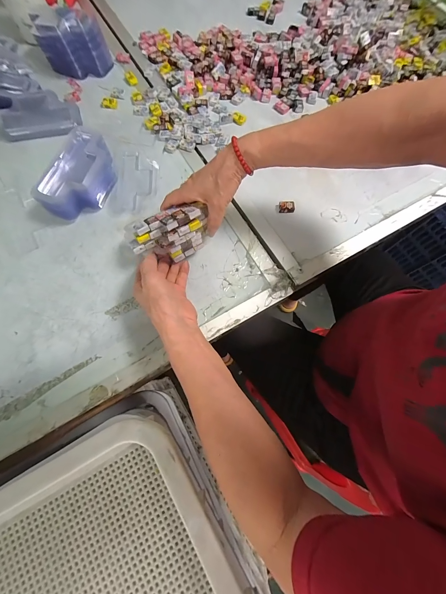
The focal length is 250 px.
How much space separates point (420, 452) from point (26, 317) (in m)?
0.465

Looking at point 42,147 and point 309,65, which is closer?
point 42,147

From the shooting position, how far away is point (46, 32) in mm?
451

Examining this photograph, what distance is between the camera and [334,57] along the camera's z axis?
1.680 ft

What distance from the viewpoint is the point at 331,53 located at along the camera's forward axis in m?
0.513

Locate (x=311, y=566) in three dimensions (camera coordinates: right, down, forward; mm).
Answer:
(62, 188, 173)

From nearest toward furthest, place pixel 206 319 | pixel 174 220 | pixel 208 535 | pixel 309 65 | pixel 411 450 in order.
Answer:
pixel 411 450 < pixel 208 535 < pixel 174 220 < pixel 206 319 < pixel 309 65

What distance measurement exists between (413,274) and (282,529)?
1045 millimetres

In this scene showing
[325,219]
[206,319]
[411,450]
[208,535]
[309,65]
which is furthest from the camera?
[309,65]

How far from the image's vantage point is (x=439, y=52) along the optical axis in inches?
22.49

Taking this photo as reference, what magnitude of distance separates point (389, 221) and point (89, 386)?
1.738 feet

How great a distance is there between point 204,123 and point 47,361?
18.79 inches

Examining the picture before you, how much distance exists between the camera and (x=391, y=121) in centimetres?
23.2

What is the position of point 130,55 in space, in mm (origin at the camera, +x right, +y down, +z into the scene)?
(-200, -521, 536)

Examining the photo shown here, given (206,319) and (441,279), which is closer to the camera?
(206,319)

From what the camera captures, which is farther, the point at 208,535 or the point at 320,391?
the point at 320,391

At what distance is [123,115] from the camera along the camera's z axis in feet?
1.575

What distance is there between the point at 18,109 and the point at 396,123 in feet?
1.955

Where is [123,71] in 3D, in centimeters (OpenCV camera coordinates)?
(-20.7, -47.1, 51.9)

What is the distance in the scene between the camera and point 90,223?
402 millimetres

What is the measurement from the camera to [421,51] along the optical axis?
1.784 ft

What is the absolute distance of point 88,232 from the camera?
39.8 cm

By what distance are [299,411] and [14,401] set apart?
406 mm
